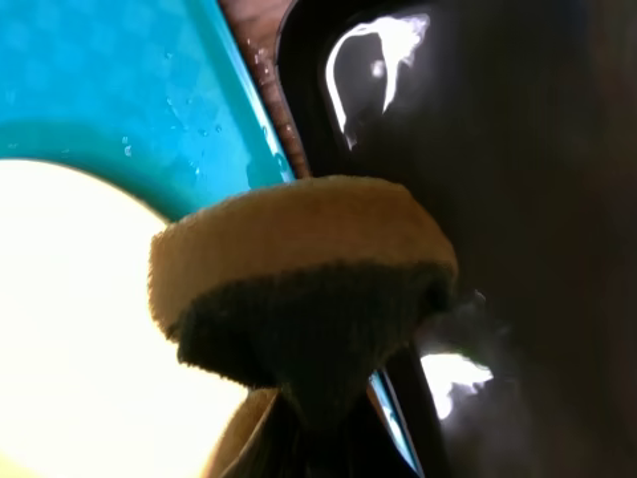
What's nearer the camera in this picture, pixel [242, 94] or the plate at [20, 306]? Pixel [242, 94] is closer to the camera.
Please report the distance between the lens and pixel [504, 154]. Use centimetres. That's 16.5 cm.
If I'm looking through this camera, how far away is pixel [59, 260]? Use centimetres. 20.7 cm, roughly.
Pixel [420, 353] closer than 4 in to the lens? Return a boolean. false
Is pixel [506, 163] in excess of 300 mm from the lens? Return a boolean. false
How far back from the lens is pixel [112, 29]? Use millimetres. Looks like 178 mm.
